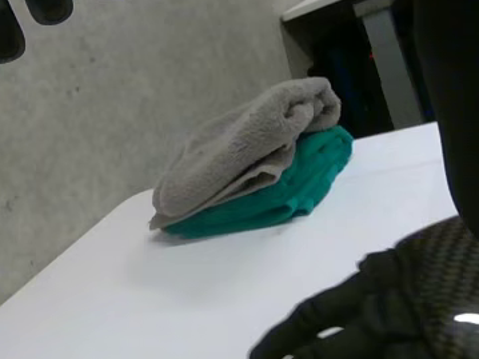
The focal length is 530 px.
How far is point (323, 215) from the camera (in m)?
0.547
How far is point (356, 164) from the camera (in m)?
0.636
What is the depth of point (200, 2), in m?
1.293
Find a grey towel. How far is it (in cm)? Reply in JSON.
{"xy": [240, 151], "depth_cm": 52.9}
